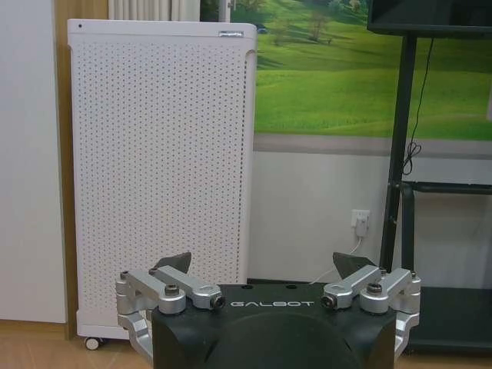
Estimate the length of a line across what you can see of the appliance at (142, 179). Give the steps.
Actual size ≈ 54.8 cm
Edge pixels: (75, 178), (251, 182)
Size in the image = sqrt((251 - 75)^2 + (182 - 178)^2) = 176 px
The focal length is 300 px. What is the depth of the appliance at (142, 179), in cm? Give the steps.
Depth = focal length * actual size / size in the image = 300 * 54.8 / 176 = 93.4 cm
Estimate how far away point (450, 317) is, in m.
1.160
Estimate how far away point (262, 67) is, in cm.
134.3
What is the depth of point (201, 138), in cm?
89.8
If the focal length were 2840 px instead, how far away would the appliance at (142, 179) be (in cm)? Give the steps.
Depth = focal length * actual size / size in the image = 2840 * 54.8 / 176 = 884.3 cm
